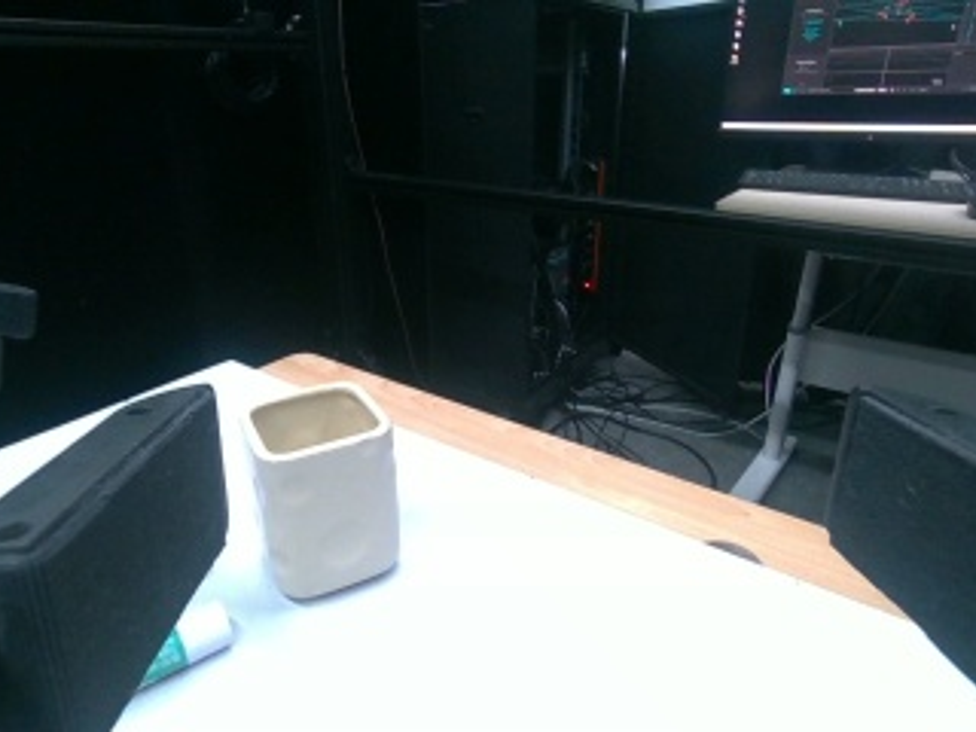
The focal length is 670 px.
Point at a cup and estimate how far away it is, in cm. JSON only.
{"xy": [340, 516], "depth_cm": 39.0}
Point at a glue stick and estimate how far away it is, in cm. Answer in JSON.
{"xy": [196, 638], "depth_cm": 36.3}
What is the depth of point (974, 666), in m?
0.07
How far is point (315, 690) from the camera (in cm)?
35.0
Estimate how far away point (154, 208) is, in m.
1.38
